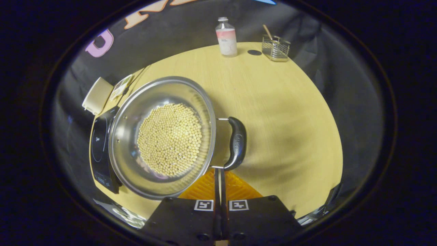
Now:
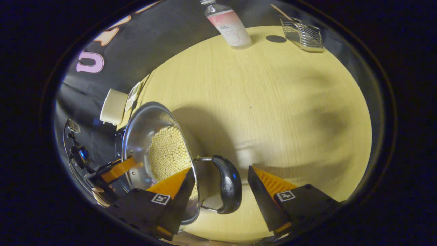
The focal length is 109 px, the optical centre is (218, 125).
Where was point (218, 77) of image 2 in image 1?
[212, 72]
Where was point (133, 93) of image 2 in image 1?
[122, 84]
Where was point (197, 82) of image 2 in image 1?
[195, 75]
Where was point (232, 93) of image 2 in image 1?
[222, 82]
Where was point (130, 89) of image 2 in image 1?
[118, 81]
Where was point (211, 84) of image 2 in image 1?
[206, 76]
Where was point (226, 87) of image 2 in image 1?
[218, 78]
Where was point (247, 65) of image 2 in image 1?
[232, 67]
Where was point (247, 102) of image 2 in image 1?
[233, 86]
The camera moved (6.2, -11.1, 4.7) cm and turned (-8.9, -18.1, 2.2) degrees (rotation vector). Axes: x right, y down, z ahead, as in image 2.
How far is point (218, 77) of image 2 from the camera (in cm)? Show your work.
Same point in image 1: (212, 72)
Lens distortion: too large to triangulate
Depth ≈ 21.0 cm
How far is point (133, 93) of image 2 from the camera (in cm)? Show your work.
Same point in image 1: (122, 84)
Lens distortion: too large to triangulate
Depth ≈ 41.9 cm
